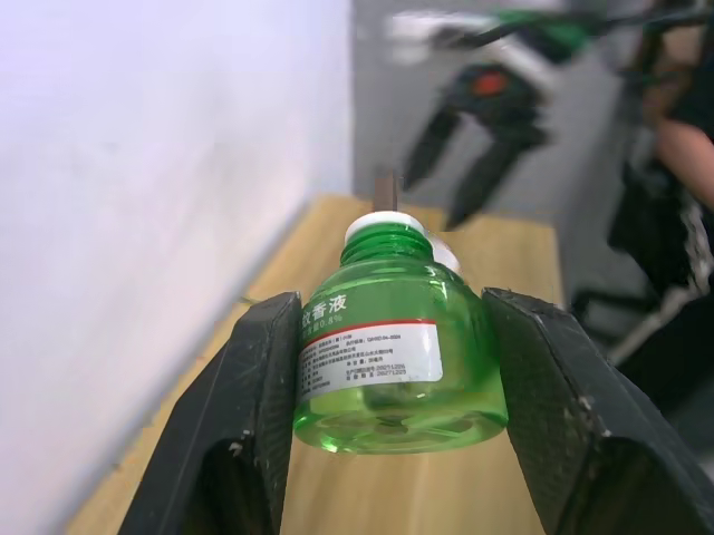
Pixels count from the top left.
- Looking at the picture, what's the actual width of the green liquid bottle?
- 3.8 cm
